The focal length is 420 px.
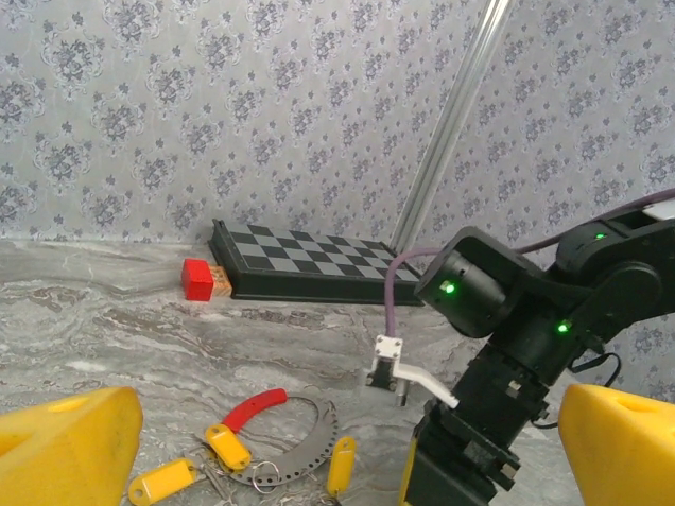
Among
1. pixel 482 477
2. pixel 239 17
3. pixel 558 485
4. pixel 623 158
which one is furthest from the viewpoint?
pixel 623 158

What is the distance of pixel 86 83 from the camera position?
528mm

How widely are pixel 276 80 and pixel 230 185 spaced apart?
18.9 centimetres

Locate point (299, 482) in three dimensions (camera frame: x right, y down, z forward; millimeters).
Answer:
(-31, 190, 344)

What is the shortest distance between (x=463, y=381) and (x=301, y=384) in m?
0.197

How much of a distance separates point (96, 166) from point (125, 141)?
5.2 cm

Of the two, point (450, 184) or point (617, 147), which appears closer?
point (617, 147)

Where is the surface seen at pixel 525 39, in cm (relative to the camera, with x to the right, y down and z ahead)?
(38.3, -43.3, 83.4)

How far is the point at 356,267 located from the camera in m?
0.704

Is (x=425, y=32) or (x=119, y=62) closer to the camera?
(x=119, y=62)

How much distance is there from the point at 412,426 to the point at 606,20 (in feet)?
2.538

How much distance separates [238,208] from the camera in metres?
0.743

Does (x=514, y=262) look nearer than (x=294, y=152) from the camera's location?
Yes

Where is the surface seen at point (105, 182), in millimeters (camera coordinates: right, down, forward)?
(-330, -100, 593)

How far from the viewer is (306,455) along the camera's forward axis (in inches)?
14.53

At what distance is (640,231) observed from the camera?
0.264m

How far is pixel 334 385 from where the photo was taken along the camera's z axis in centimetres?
47.0

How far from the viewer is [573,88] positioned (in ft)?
2.520

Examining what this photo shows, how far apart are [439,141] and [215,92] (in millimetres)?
536

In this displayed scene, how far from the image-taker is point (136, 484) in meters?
0.295

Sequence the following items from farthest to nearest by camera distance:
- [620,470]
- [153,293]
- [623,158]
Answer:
[623,158] → [153,293] → [620,470]

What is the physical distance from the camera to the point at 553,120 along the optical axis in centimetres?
79.6

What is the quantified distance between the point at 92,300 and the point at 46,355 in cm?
10.0
